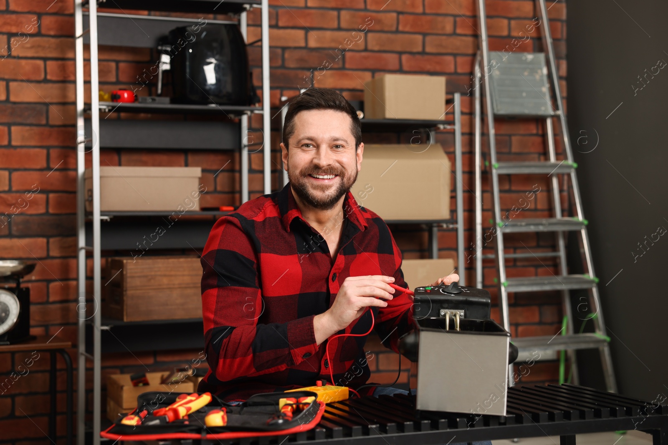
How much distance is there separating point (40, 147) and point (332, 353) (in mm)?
1741

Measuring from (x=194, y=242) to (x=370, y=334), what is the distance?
0.84 meters

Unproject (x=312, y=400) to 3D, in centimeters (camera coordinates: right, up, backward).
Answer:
(-4, -30, -111)

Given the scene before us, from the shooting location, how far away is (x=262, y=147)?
2.85 meters

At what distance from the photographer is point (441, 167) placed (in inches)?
113

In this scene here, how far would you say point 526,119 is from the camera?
11.0 ft

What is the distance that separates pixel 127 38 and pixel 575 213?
2234mm

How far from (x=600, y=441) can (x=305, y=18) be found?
2314mm

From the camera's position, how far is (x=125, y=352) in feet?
9.16

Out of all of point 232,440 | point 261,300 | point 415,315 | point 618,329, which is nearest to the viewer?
point 232,440

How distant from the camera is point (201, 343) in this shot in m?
2.80

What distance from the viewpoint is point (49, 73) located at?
2.74 meters

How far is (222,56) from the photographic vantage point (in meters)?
2.61

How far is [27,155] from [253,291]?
166 centimetres

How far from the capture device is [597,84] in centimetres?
316

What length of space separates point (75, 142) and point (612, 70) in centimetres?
238

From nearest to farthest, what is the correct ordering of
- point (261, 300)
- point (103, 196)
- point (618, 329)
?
point (261, 300)
point (103, 196)
point (618, 329)

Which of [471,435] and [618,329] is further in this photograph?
[618,329]

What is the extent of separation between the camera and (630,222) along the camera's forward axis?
9.63 ft

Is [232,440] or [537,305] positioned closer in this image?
[232,440]

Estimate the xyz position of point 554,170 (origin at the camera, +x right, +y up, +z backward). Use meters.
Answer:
(1.02, 0.24, -3.07)

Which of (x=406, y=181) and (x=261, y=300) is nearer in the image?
(x=261, y=300)

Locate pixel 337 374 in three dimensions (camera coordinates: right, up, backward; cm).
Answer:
(1, -37, -162)
